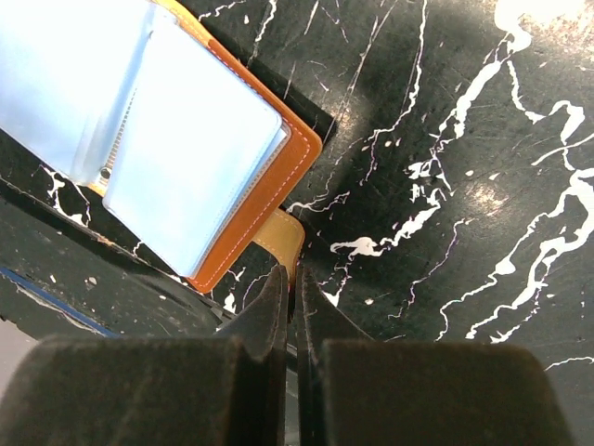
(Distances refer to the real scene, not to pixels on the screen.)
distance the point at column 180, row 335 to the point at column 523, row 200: 8 inches
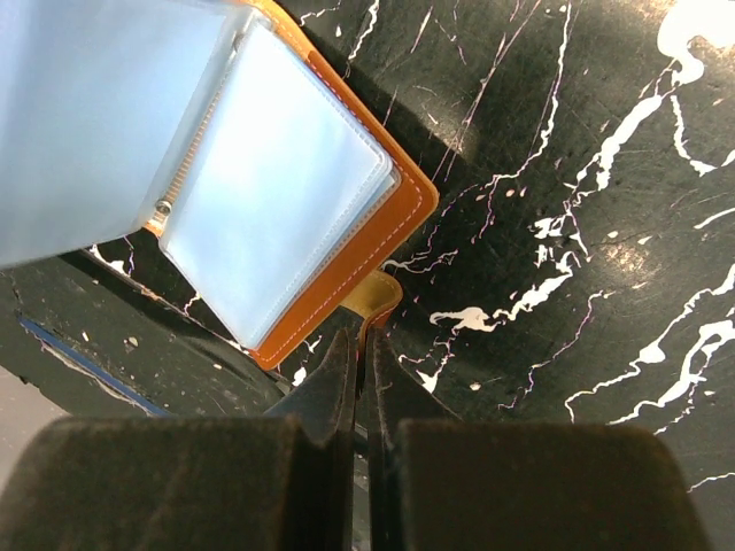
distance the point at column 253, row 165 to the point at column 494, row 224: 3 inches
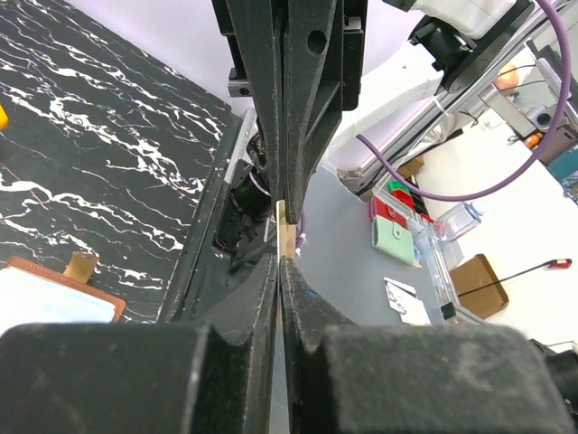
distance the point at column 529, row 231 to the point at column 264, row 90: 108 inches
